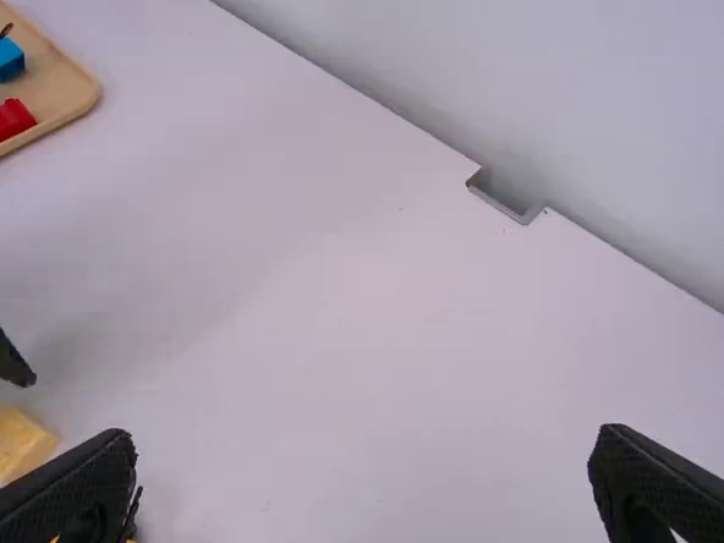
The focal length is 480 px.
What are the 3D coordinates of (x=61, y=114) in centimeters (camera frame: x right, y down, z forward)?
(-28.9, -15.1, 46.0)

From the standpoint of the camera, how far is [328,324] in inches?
13.50

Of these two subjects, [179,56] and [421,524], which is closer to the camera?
[421,524]

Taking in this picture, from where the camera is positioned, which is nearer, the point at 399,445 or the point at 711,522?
the point at 711,522

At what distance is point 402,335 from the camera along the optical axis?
1.110 feet

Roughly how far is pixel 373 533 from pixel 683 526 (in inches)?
9.25

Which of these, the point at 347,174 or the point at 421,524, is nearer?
the point at 421,524

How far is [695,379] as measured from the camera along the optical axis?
0.32 metres

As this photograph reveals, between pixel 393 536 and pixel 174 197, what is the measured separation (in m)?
0.31

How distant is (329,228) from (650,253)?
0.26m

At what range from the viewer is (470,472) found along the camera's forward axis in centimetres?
28.9

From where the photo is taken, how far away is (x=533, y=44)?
1.157ft

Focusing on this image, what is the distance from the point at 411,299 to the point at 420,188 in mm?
110

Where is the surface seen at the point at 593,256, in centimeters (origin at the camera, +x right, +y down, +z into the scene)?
(18.3, -1.2, 37.7)

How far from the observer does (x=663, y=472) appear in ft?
0.24

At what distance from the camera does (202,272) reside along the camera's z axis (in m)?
0.37

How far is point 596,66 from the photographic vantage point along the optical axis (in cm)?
33.1
